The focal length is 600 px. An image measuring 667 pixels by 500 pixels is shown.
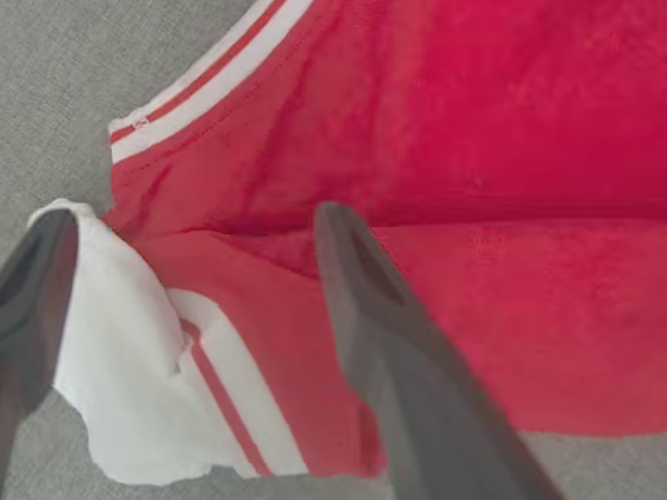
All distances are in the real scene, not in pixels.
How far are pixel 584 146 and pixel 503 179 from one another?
26 millimetres

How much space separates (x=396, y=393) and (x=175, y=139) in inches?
6.07

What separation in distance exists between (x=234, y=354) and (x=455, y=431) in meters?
0.127

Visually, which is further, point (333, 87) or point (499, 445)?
point (333, 87)

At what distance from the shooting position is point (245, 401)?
7.58 inches

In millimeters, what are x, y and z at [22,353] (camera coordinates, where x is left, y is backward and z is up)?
(41, -76, -14)

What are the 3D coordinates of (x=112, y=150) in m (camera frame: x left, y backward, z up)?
(0.082, -0.213, 0.037)

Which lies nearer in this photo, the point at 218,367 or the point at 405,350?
the point at 405,350

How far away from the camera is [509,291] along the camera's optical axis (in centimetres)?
19.3

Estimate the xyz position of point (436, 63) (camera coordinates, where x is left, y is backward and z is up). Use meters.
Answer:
(-0.034, -0.200, 0.062)

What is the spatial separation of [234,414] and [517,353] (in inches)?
3.50

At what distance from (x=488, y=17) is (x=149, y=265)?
5.49 inches

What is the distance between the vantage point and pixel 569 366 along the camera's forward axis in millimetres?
198

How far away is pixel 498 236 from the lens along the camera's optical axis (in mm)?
193

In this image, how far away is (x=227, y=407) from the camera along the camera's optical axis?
0.194 metres

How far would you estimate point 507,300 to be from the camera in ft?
0.637

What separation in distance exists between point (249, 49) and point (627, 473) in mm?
189

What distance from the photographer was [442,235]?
0.196 m

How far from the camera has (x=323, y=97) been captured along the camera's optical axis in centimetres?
20.6

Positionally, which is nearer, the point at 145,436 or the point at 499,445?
the point at 499,445

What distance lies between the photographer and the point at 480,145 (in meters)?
0.204
